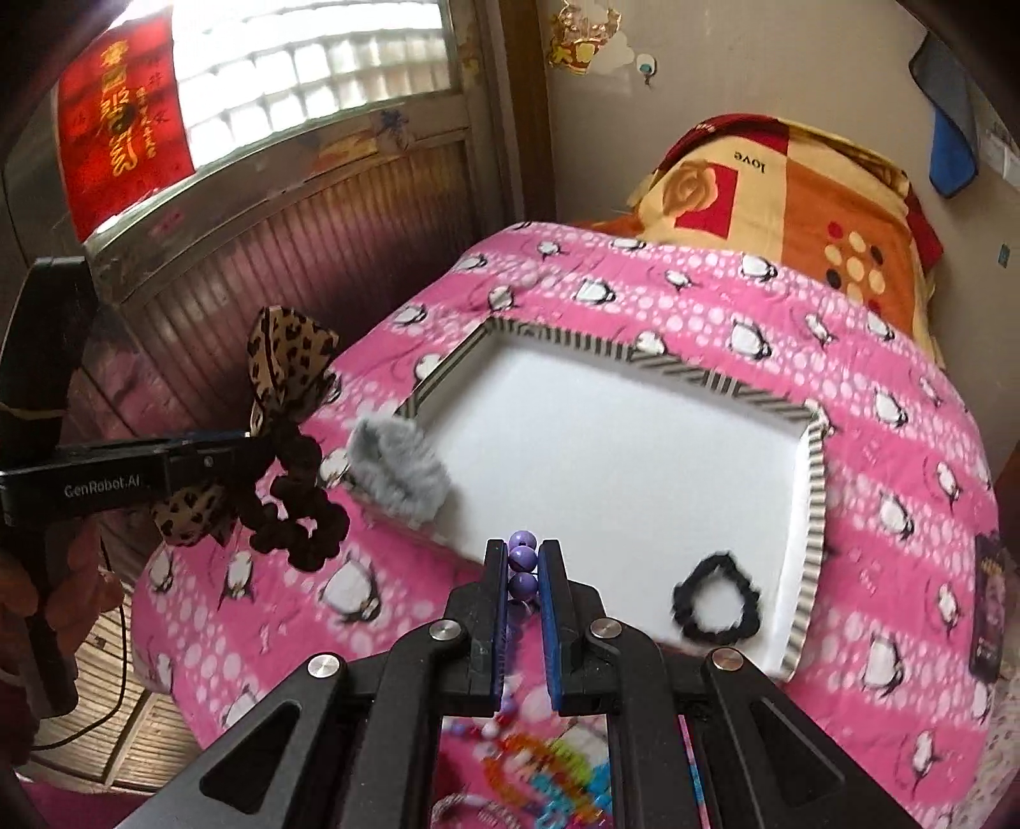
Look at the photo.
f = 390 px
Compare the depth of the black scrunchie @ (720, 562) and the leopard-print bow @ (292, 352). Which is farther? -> It's the black scrunchie.
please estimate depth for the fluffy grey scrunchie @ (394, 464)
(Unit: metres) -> About 0.249 metres from the camera.
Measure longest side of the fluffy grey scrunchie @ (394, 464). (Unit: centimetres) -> Maybe 7.8 centimetres.
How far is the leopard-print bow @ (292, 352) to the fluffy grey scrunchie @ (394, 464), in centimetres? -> It's about 10.4 centimetres.
